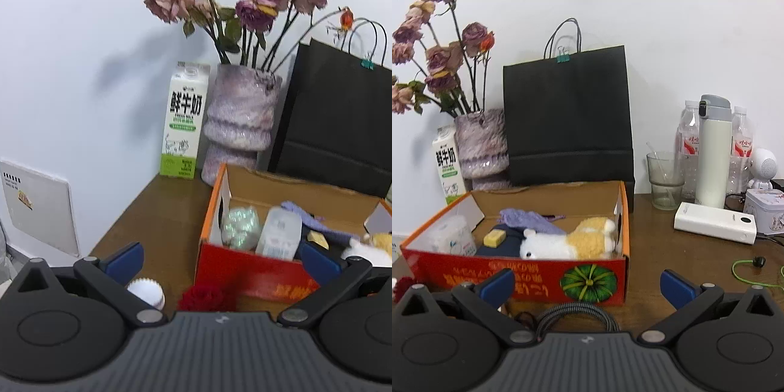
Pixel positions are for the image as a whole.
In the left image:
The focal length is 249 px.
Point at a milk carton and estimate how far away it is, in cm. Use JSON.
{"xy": [182, 123], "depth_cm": 47.0}
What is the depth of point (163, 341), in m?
0.049
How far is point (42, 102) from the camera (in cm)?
59.5
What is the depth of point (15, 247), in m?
0.920
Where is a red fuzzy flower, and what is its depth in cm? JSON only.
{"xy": [207, 297], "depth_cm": 21.6}
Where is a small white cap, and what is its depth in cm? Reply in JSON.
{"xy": [145, 290], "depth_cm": 22.8}
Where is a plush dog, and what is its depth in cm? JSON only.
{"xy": [378, 246], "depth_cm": 31.9}
